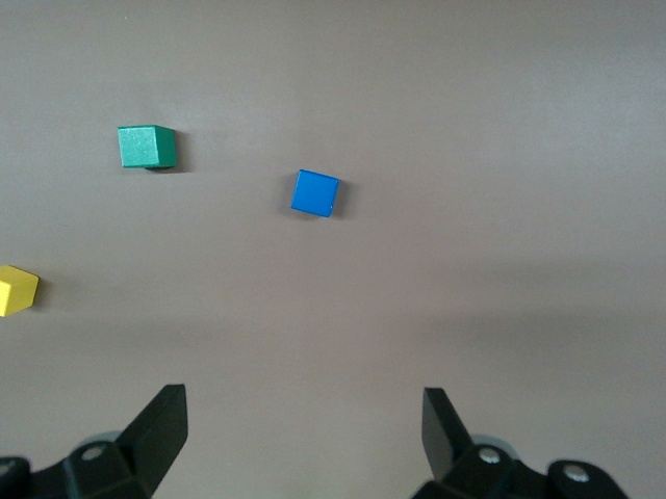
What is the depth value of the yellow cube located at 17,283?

546 millimetres

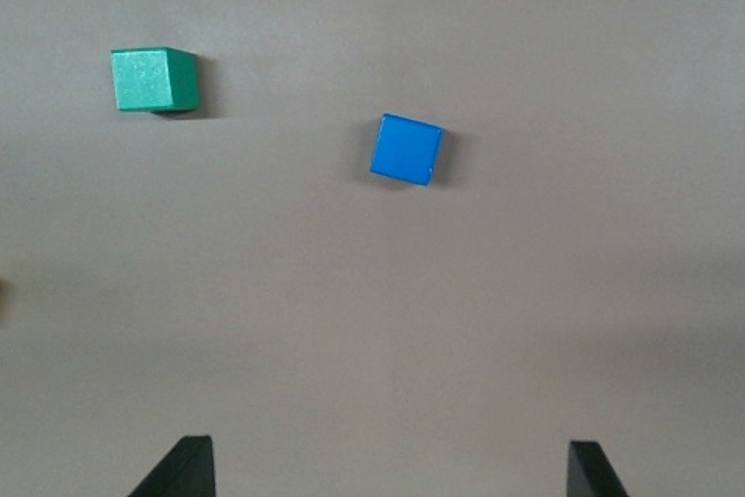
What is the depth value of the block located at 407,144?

478 millimetres

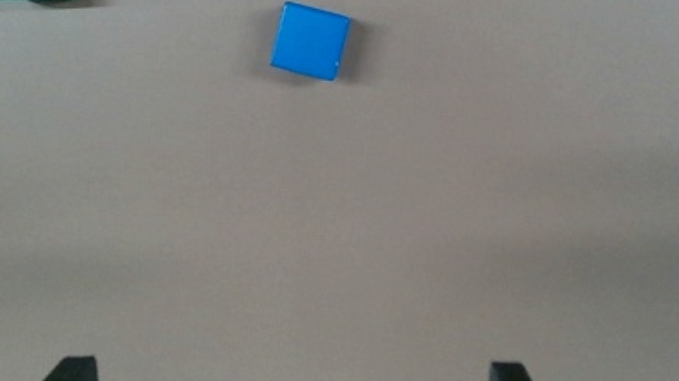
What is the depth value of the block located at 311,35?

477 millimetres

